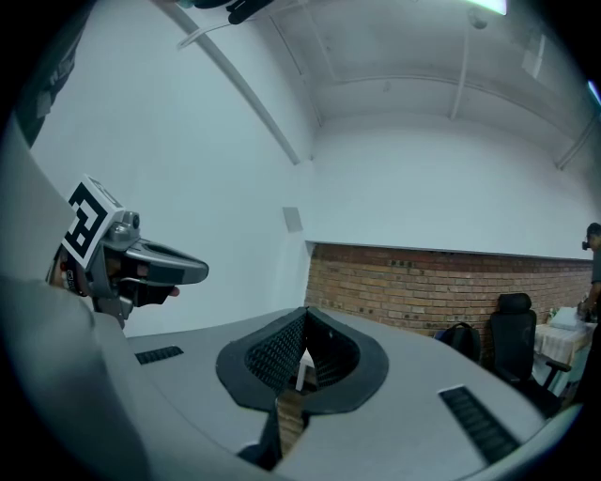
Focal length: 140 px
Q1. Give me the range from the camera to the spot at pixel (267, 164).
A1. 1.015 m

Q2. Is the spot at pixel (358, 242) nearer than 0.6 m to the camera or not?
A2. no

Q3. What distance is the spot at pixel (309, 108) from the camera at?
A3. 1.372 m

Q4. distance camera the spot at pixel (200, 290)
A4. 0.628 m

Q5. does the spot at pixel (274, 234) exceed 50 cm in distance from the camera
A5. yes

